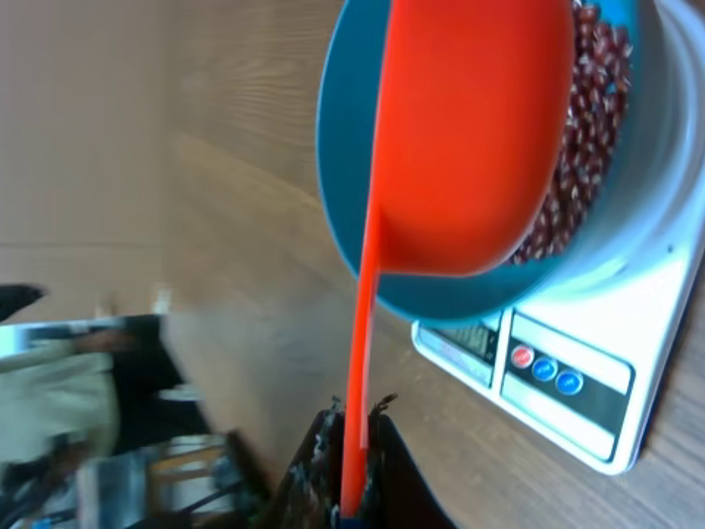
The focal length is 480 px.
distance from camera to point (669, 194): 17.4 cm
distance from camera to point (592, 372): 21.9 cm
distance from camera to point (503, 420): 28.8 cm
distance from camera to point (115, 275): 91.2 cm
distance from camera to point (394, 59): 8.9 cm
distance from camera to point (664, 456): 21.3 cm
